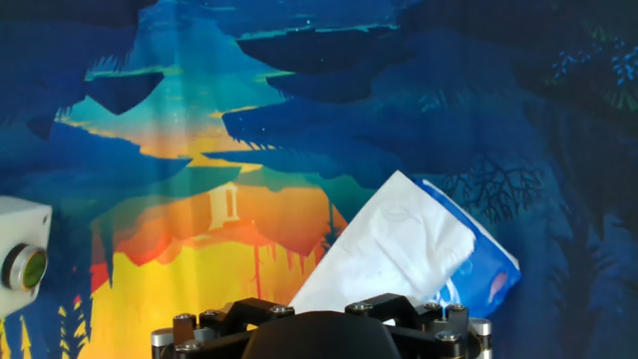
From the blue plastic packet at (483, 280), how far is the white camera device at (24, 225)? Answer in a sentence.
Between the blue plastic packet at (483, 280) and the white camera device at (24, 225), the distance is 30.2 cm.
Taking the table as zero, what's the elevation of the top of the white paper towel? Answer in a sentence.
Measured up from the table, the highest point of the white paper towel is at 4.9 cm.
